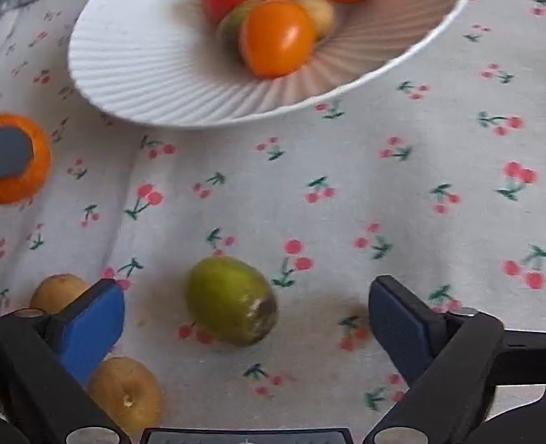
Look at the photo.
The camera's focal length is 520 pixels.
Next: the surface at (29, 234) or the green fruit at (231, 299), which is closer to the camera?
A) the surface at (29, 234)
B) the green fruit at (231, 299)

B

I want to know how far the surface at (512, 112) is from the camera.
A) 7.8 in
B) 28.3 in
C) 14.8 in

A

Report the depth value at the surface at (352, 356).
A) 3.0 in
B) 6.5 in
C) 1.4 in
D) 14.0 in

B

